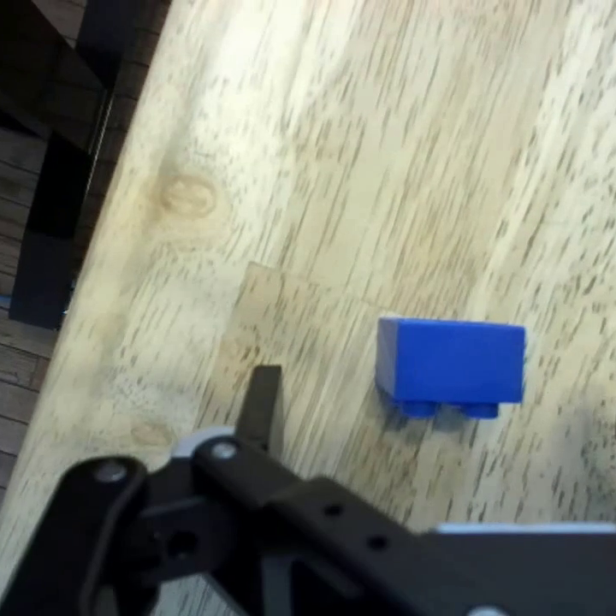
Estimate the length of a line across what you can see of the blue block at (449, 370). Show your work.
Physical size ≈ 2.0 cm
Edge pixels: (448, 405), (452, 321)
Size in pixels = √((452 − 448)² + (405 − 321)²) = 84 px
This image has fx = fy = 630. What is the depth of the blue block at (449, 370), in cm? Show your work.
Depth = focal length × physical size / size in pixels = 630 × 2.0 / 84 = 15.0 cm
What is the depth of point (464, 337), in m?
0.15
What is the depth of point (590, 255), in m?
0.18
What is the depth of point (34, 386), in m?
1.09
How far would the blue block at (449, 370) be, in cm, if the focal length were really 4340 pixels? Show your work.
Depth = focal length × physical size / size in pixels = 4340 × 2.0 / 84 = 103.3 cm
